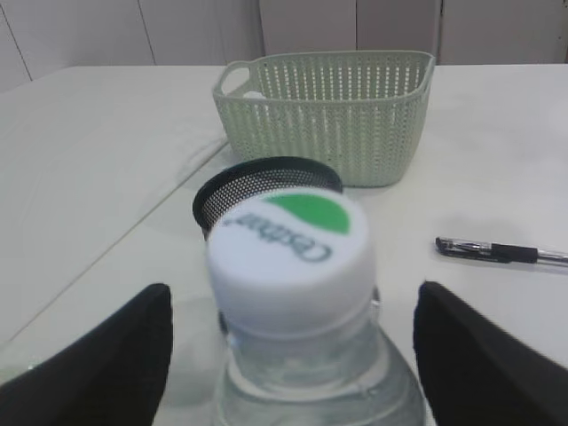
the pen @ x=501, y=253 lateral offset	0.152 m right
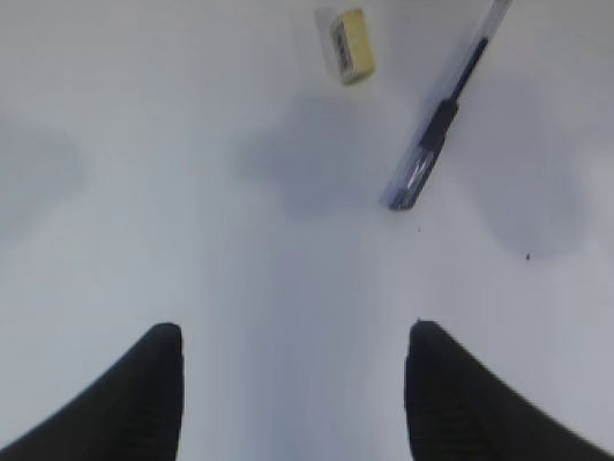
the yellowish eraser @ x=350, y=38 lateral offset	0.030 m right
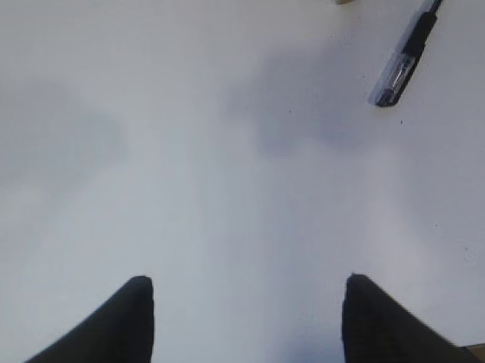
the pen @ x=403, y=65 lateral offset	0.103 m right
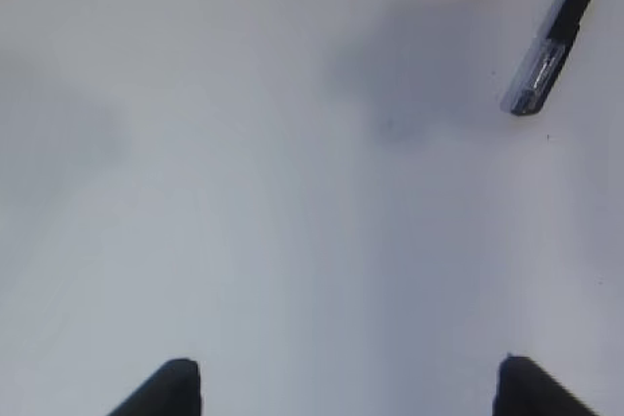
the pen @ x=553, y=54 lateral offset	0.097 m right
